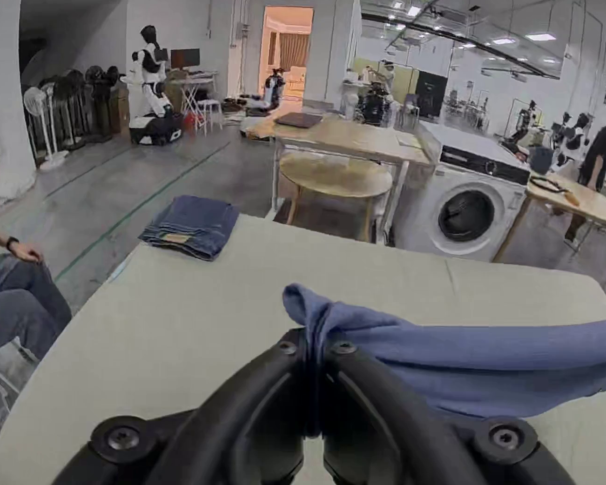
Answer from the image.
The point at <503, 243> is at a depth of 143 cm.
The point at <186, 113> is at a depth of 369 cm.
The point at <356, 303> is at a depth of 69 cm.
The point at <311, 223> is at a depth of 193 cm.
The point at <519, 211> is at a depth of 128 cm.
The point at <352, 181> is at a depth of 161 cm.
